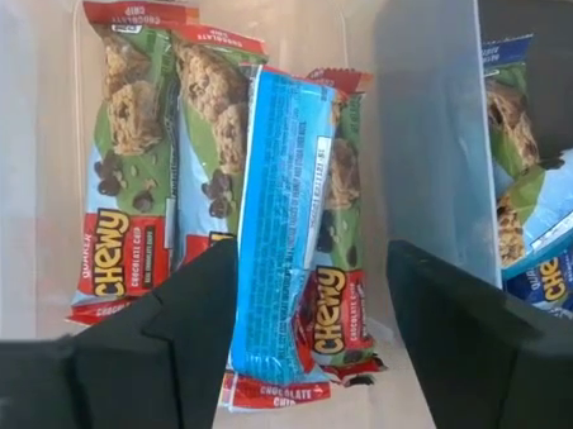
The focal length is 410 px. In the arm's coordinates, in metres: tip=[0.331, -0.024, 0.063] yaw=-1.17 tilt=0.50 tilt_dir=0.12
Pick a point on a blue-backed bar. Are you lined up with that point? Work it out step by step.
Blue-backed bar: pixel (280, 227)
Spot straight below the gripper: (289, 267)
Error right in the picture ≈ -0.003 m
Error up in the picture ≈ 0.013 m
Picture right, in the arm's axes = (cos(yaw), sin(yaw)) = (cos(-1.17), sin(-1.17)) = (0.390, -0.921)
Picture up, in the arm's axes = (-sin(yaw), cos(yaw)) = (0.921, 0.390)
Move = error right × picture right + error up × picture up = -0.003 × (0.390, -0.921) + 0.013 × (0.921, 0.390) = (0.011, 0.008) m
New position = tip + move = (0.331, -0.024) + (0.011, 0.008) = (0.342, -0.016) m
Distance to move = √(0.011² + 0.008²) = 0.014 m
Lined up (within 0.02 m)? 0.014 < 0.02, so yes
